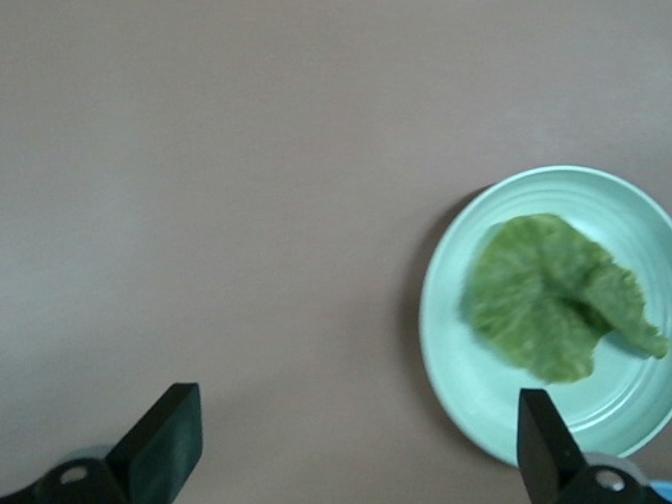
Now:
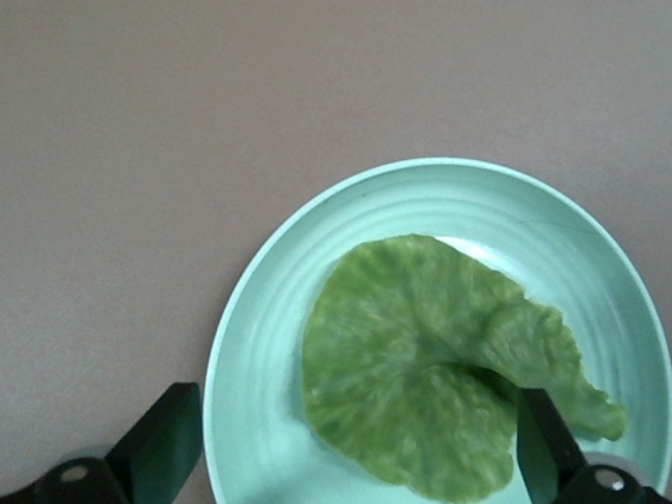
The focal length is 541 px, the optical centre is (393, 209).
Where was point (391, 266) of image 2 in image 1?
[531, 233]
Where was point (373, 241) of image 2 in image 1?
[522, 216]
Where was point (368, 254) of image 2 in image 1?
[518, 224]
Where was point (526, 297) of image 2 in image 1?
[614, 262]
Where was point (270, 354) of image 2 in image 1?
[451, 280]
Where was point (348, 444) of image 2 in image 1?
[497, 339]
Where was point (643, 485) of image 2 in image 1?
on the gripper
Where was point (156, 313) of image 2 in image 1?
[380, 247]
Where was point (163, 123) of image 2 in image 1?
[388, 123]
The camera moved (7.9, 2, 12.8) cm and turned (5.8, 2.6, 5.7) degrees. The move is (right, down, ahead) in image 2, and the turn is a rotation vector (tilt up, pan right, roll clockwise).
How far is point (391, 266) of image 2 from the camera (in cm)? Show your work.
Match in image 1: (531, 233)
Lens distortion: small
With the camera's turn undone = (531, 233) rotated by (-5.8, -2.6, -5.7) degrees = (511, 275)
Shift in x = 511 - 391 = 120 px
Pixels from centre = 511 - 393 = 118 px
Depth = (focal length * move right - pixels from centre * move ahead) / shift = (541 * 7.9 - 118 * 12.8) / 120 = (4273.9 - 1510.4) / 120 = 2763.5 / 120 = 23.0 cm
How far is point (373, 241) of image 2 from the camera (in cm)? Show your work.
Match in image 1: (522, 216)
Lens distortion: small
With the camera's turn undone = (522, 216) rotated by (-5.8, -2.6, -5.7) degrees = (500, 259)
Shift in x = 500 - 373 = 127 px
Pixels from centre = 500 - 393 = 107 px
Depth = (focal length * move right - pixels from centre * move ahead) / shift = (541 * 7.9 - 107 * 12.8) / 127 = (4273.9 - 1369.6) / 127 = 2904.3 / 127 = 22.9 cm
